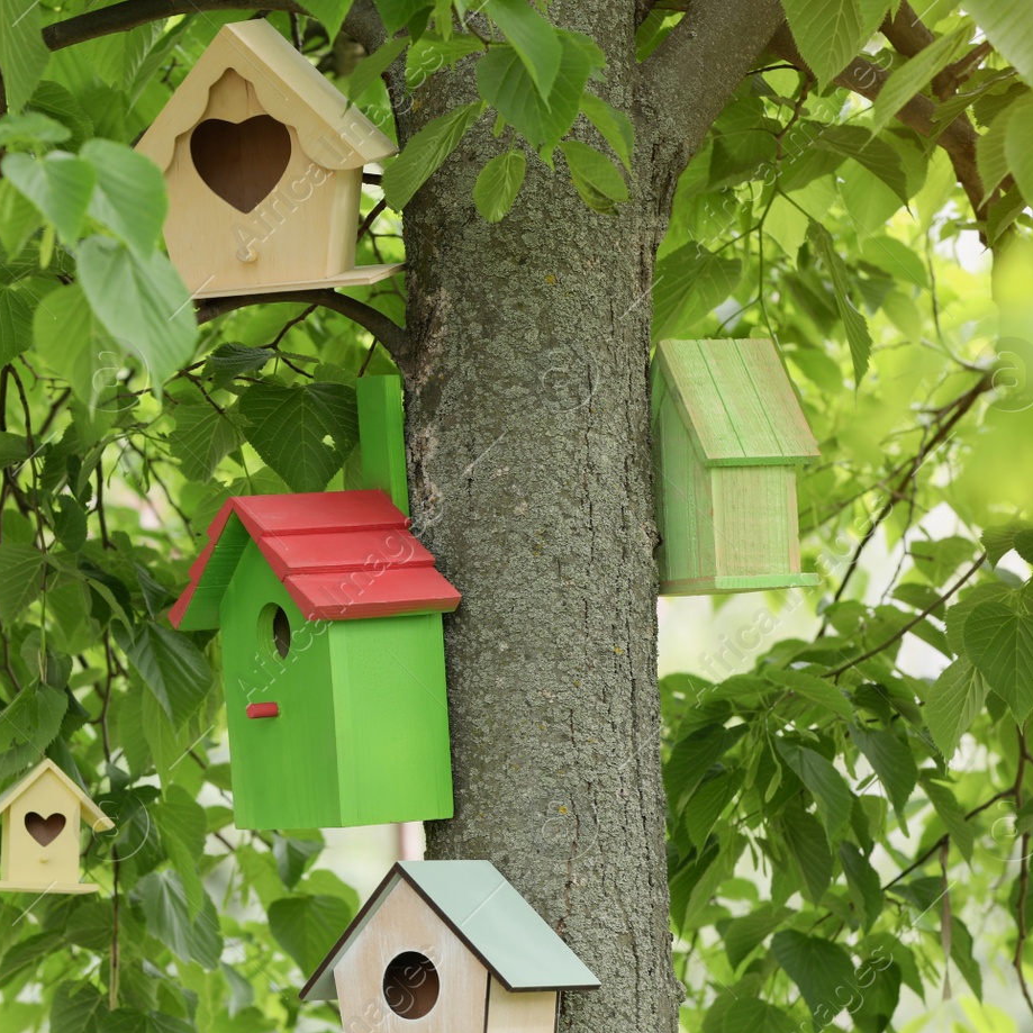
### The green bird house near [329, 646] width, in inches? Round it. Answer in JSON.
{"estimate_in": 7}

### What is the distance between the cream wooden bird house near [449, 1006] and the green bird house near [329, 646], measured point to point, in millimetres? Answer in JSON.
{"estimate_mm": 237}

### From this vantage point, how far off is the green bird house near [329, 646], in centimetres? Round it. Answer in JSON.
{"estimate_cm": 134}

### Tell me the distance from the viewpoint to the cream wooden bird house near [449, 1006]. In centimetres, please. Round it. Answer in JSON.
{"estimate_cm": 132}

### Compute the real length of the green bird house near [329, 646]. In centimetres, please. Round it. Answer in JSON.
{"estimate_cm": 29}

